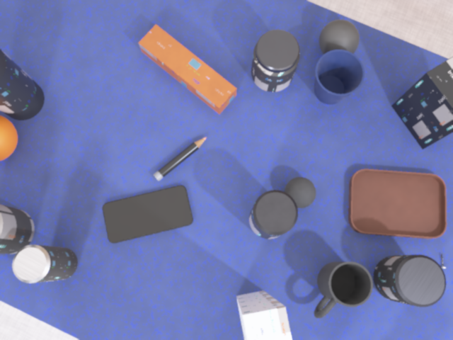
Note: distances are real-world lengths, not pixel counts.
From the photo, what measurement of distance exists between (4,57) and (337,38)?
0.528 meters

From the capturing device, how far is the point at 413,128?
0.817m

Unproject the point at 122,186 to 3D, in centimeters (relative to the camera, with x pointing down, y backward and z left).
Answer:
(2.9, -81.4, 18.0)

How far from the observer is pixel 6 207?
73.2 centimetres

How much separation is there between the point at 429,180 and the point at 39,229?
2.209 ft

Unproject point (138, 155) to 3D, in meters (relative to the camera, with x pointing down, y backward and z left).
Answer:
(-0.025, -0.825, 0.154)

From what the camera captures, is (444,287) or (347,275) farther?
(347,275)

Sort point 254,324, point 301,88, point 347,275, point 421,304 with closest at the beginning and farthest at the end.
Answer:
1. point 254,324
2. point 421,304
3. point 347,275
4. point 301,88

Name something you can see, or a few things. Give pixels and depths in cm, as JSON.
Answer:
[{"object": "tray", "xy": [397, 204], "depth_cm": 80.6}, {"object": "can", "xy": [410, 280], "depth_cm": 67.7}]

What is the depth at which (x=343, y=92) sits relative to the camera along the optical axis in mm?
843

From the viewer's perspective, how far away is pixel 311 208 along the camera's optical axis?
80.7cm

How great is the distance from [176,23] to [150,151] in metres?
0.247

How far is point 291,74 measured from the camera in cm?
78.9

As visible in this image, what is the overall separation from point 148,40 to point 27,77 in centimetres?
21.1

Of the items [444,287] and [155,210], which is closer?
[444,287]

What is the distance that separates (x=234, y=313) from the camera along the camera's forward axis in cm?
77.4

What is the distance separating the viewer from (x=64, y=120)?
2.744 feet

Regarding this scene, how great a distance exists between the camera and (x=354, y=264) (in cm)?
70.3
